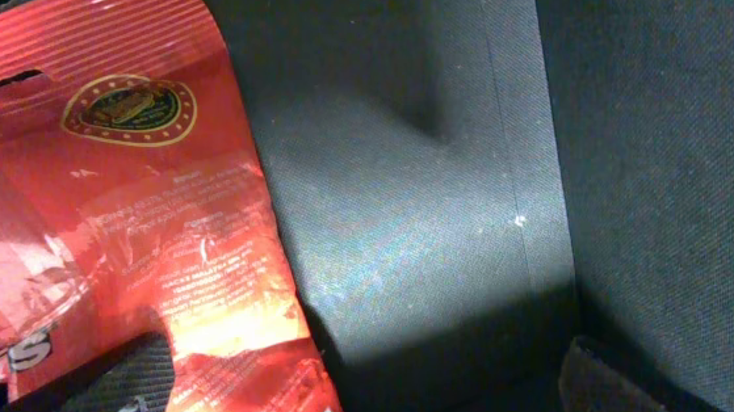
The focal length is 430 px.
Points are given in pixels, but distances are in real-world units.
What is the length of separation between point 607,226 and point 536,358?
6.4cm

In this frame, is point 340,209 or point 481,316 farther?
point 481,316

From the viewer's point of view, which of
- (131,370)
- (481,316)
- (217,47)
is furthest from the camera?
(481,316)

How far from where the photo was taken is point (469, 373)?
0.16 meters

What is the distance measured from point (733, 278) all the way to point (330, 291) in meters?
0.11

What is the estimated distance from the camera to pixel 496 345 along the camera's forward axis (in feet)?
0.54

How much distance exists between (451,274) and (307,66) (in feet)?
0.28

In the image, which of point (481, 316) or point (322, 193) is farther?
point (481, 316)

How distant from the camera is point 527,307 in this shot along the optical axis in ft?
0.54

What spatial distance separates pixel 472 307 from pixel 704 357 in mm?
68

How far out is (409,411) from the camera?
6.41 inches

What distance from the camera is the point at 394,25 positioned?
13.0cm

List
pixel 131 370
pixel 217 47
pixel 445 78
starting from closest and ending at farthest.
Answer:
pixel 131 370 < pixel 217 47 < pixel 445 78

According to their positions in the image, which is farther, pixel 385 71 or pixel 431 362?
pixel 431 362

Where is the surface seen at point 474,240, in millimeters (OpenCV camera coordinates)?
(38, 12, 153)

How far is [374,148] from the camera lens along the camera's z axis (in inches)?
5.41

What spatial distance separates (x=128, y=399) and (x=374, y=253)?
8.4cm

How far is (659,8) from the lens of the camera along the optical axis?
0.319 feet

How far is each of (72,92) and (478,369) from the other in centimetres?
15.8

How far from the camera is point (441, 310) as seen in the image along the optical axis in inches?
6.15

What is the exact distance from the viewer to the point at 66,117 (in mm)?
97

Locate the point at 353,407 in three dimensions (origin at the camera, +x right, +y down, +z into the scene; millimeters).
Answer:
(-5, 74, 157)

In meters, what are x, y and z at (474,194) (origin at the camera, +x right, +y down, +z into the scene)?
(0.037, -0.004, 0.149)
